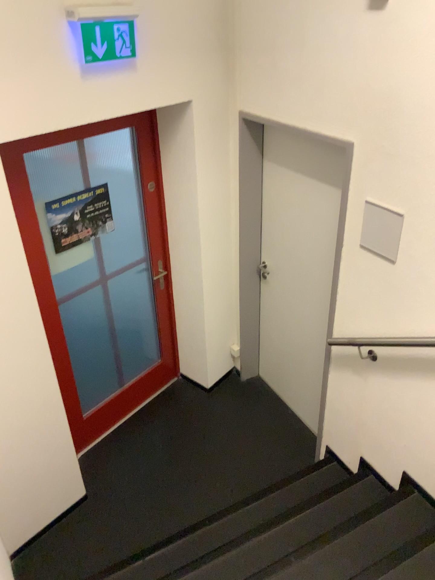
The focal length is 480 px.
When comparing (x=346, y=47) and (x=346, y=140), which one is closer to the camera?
(x=346, y=47)

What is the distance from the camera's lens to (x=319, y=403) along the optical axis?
282 cm

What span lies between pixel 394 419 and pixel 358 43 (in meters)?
1.67

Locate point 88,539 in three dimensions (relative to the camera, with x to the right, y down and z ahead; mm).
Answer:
(-710, 1416, 2668)

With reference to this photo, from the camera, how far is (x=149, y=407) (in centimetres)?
356

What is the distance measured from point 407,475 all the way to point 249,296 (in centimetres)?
158

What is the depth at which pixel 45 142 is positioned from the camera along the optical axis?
6.83ft

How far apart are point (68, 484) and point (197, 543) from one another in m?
0.83

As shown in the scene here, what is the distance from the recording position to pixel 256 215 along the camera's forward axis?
3145 millimetres

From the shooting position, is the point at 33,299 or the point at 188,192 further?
the point at 188,192

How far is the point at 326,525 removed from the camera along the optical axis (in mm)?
2275

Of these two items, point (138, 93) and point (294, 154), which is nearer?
point (138, 93)

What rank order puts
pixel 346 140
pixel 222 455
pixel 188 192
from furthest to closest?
1. pixel 222 455
2. pixel 188 192
3. pixel 346 140

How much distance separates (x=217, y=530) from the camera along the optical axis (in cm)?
252

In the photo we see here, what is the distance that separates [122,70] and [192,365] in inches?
85.0

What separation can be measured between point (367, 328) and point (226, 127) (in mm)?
1458

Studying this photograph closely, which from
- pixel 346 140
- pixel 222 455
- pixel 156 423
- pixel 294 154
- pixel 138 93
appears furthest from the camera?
pixel 156 423

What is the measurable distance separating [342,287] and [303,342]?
832 millimetres

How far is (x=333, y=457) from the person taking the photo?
288 centimetres

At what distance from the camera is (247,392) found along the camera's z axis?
12.1 feet

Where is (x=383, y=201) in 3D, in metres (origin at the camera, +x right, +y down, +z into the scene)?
(0.69, -0.34, 2.00)

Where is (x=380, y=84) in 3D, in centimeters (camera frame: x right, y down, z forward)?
(63, -77, 186)

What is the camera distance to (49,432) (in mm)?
2531
